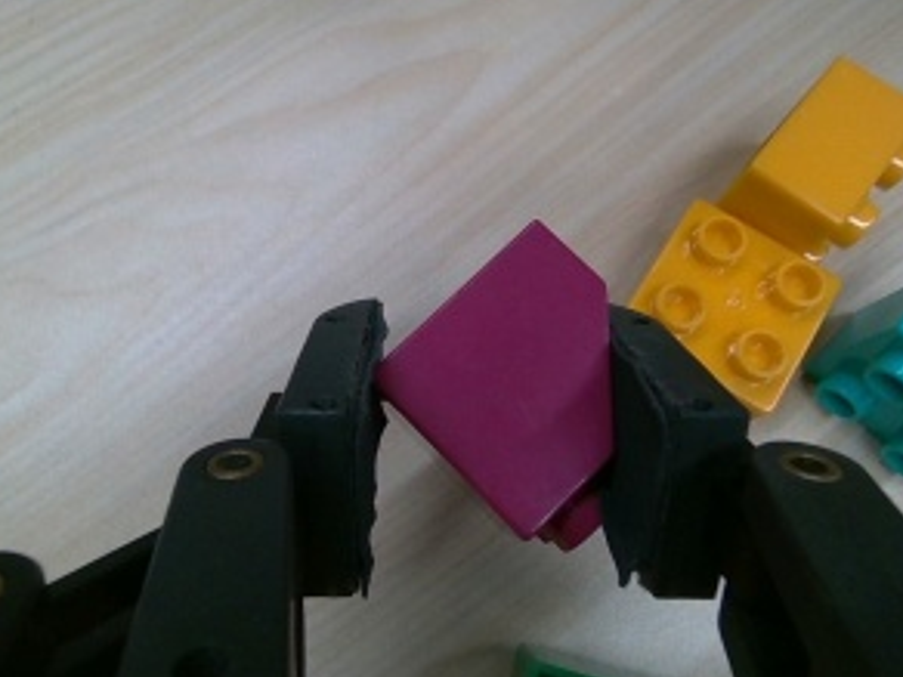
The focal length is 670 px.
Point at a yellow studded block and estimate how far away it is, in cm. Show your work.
Position in the image: (740, 298)
Endpoints: (656, 262), (805, 350)
Span in the image = √((805 − 656)² + (350 − 262)²) = 173 px
Real span ≈ 3.1 cm
Depth = focal length × real span / span in the image = 670 × 3.1 / 173 = 12.0 cm
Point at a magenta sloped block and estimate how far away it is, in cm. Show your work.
Position in the image: (493, 378)
Endpoints: (451, 294), (608, 457)
Span in the image = √((608 − 451)² + (457 − 294)²) = 226 px
Real span ≈ 3.2 cm
Depth = focal length × real span / span in the image = 670 × 3.2 / 226 = 9.5 cm
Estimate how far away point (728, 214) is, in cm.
13.2
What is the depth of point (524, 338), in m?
0.097
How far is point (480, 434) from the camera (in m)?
0.093
